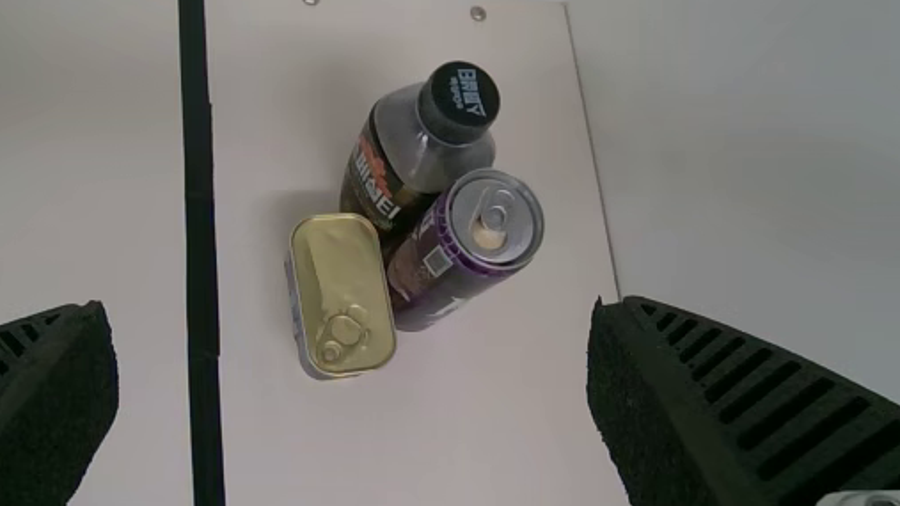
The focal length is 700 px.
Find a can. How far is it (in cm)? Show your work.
Pixel: (478, 235)
Endpoints: (431, 207), (483, 290)
Apparent size = √((483 − 431)² + (290 − 207)²) = 98 px
True size ≈ 5.1 cm
Distance = focal length × true size / apparent size = 700 × 5.1 / 98 = 36.4 cm
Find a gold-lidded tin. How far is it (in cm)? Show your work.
Pixel: (336, 274)
Endpoints: (324, 216), (353, 375)
Apparent size = √((353 − 324)² + (375 − 216)²) = 162 px
True size ≈ 10.0 cm
Distance = focal length × true size / apparent size = 700 × 10.0 / 162 = 43.2 cm
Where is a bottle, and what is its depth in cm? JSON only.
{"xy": [426, 137], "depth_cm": 36.9}
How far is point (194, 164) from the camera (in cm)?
47.3
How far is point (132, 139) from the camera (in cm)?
46.5
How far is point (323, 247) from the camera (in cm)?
43.3
